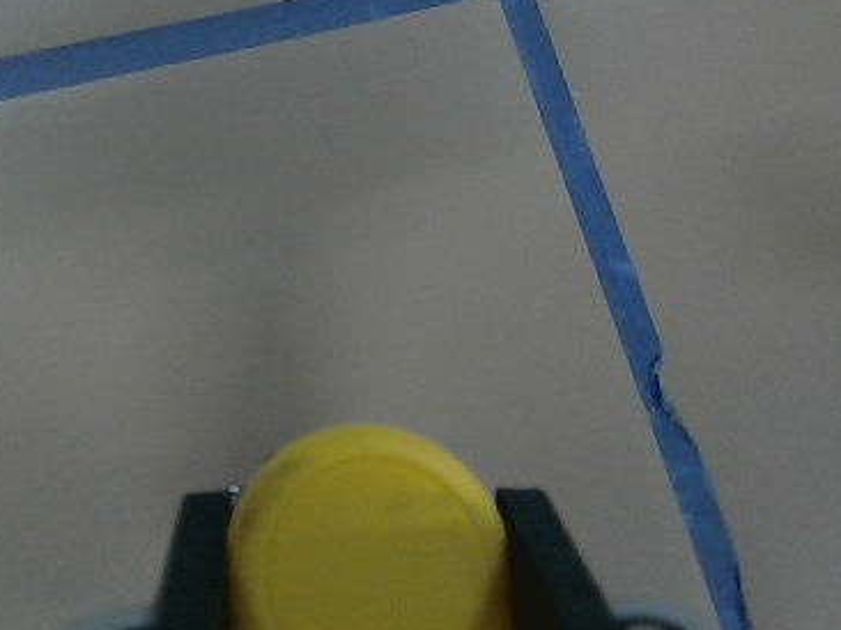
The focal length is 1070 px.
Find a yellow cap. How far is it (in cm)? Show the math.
Position in the image: (366, 555)
Edges: (230, 575), (506, 575)
Size in the image = 506 - 230 = 276 px
Real size ≈ 3.7 cm
Distance from the camera = focal length * real size / size in the image = 1070 * 3.7 / 276 = 14.3 cm
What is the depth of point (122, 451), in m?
0.23
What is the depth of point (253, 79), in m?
0.26
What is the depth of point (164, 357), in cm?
24.0
